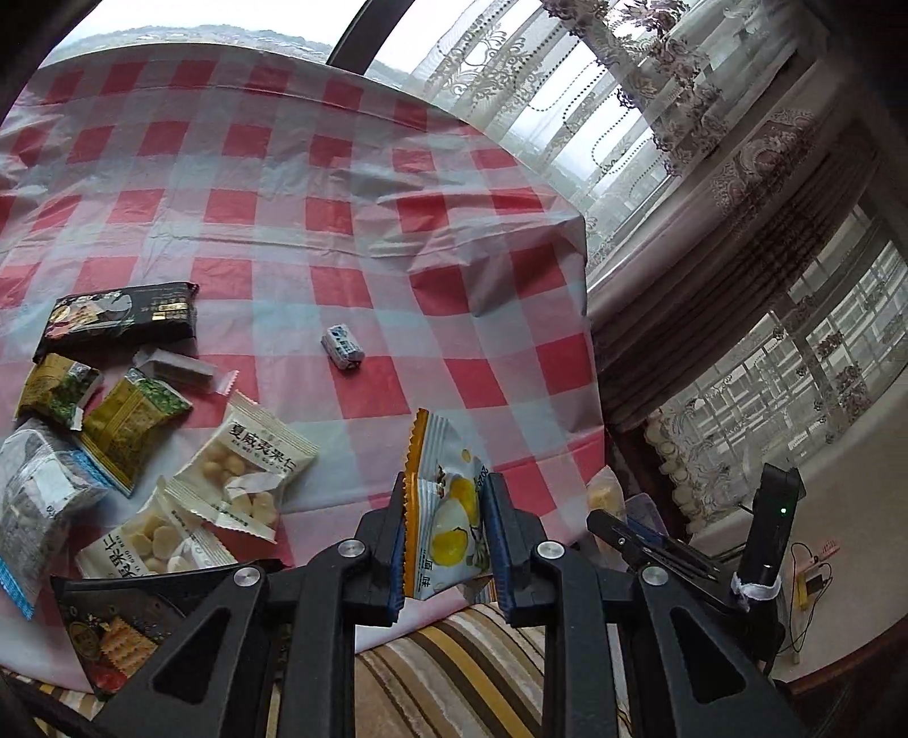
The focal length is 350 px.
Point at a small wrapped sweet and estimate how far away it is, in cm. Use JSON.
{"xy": [342, 347], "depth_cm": 24.8}
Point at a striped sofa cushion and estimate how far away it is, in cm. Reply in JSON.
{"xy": [471, 670], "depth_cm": 13.6}
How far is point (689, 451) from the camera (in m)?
1.477
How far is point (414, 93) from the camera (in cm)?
48.6
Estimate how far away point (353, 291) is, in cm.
30.8
